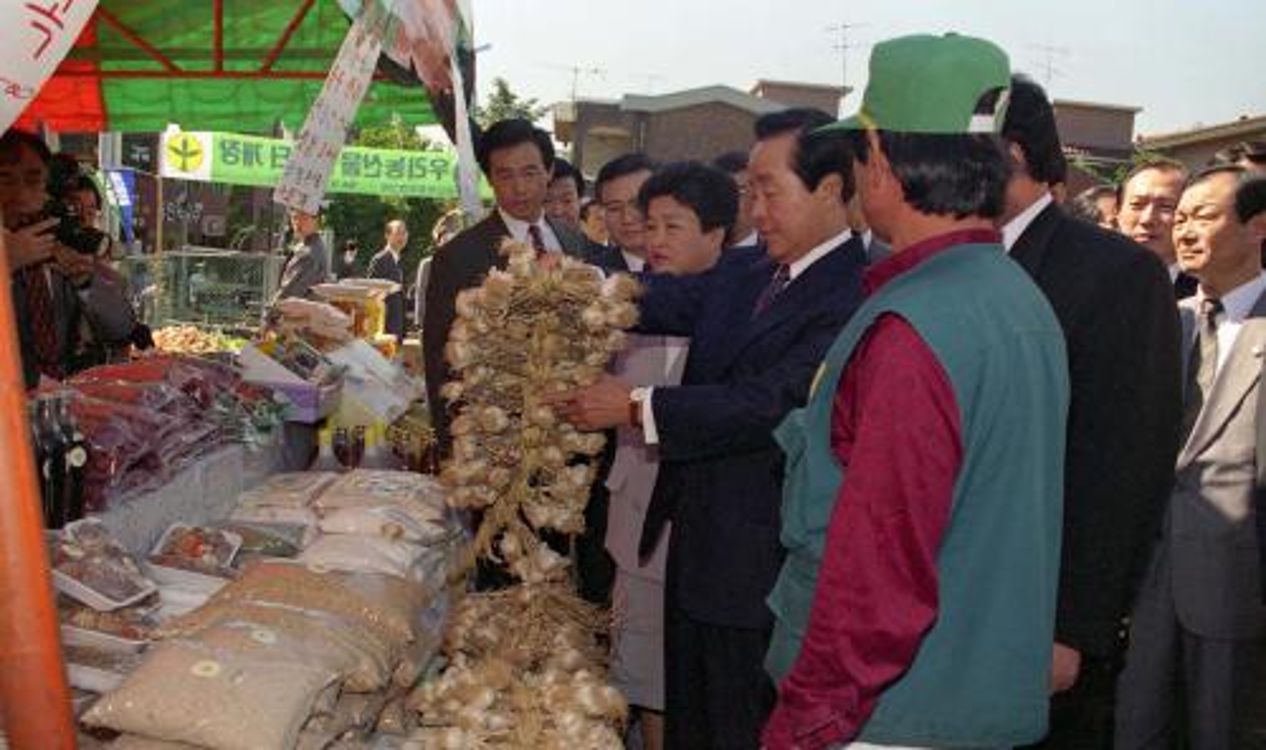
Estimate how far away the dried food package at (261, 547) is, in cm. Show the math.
Edges: (218, 526), (304, 529)
Physical span ≈ 24.6 cm
Apparent span = √((304 - 218)² + (529 - 526)²) = 86 px
Focal length ≈ 1190 px
Depth = focal length × physical span / apparent span = 1190 × 24.6 / 86 = 340.4 cm
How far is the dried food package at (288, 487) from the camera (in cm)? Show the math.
Edges: (238, 503), (338, 473)
Physical span ≈ 33.6 cm
Apparent span = √((338 - 238)² + (503 - 473)²) = 104 px
Depth = focal length × physical span / apparent span = 1190 × 33.6 / 104 = 384.5 cm
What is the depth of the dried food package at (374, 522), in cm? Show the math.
Edges: (319, 517), (447, 531)
Physical span ≈ 37.8 cm
Apparent span = √((447 - 319)² + (531 - 517)²) = 129 px
Depth = focal length × physical span / apparent span = 1190 × 37.8 / 129 = 348.7 cm
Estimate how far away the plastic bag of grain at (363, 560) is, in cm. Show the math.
Edges: (299, 553), (428, 567)
Physical span ≈ 35.7 cm
Apparent span = √((428 - 299)² + (567 - 553)²) = 130 px
Depth = focal length × physical span / apparent span = 1190 × 35.7 / 130 = 326.8 cm
